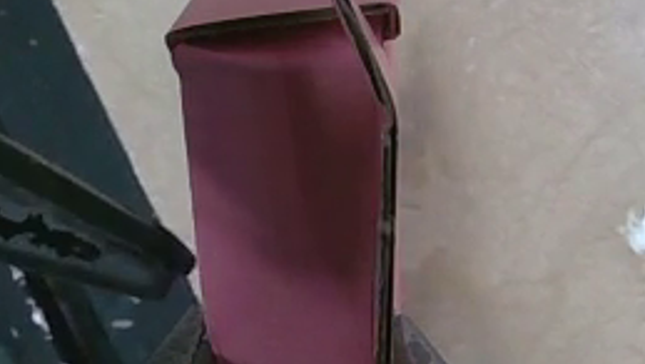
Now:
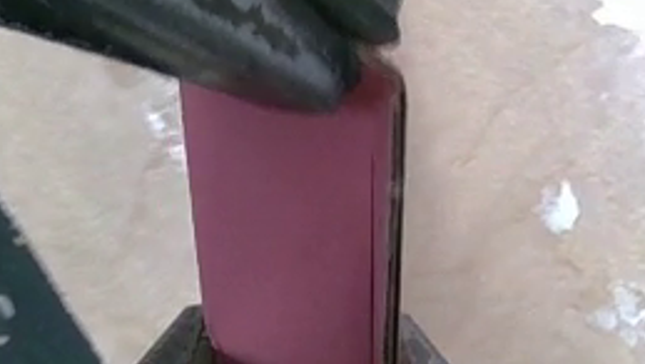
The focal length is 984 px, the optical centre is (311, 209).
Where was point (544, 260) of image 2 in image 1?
[625, 277]
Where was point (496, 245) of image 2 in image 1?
[583, 260]
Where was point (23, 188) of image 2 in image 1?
[166, 182]
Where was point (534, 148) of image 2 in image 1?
[622, 174]
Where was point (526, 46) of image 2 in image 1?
[620, 83]
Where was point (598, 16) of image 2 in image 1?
out of view
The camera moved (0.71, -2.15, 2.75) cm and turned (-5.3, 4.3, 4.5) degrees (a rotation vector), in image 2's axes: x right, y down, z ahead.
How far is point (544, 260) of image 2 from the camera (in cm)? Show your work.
Same point in image 1: (625, 277)
Lens distortion: small
With the camera's turn undone = (625, 277) rotated by (5.3, -4.3, -4.5) degrees = (546, 164)
Disparity in y = 164 - 260 = -96 px
Pixels from centre = 164 - 209 = -45 px
Depth = (focal length · move down - pixels from centre · move ahead) / disparity = (984 · (-2.15) - (-45) · 2.75) / (-96) = (-2115.6 - (-123.75)) / (-96) = -1991.85 / (-96) = 20.7 cm
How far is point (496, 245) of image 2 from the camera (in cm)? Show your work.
Same point in image 1: (583, 260)
Lens distortion: small
With the camera's turn undone = (583, 260) rotated by (5.3, -4.3, -4.5) degrees = (505, 151)
Disparity in y = 151 - 245 = -94 px
Pixels from centre = 151 - 209 = -58 px
Depth = (focal length · move down - pixels from centre · move ahead) / disparity = (984 · (-2.15) - (-58) · 2.75) / (-94) = (-2115.6 - (-159.5)) / (-94) = -1956.1 / (-94) = 20.8 cm
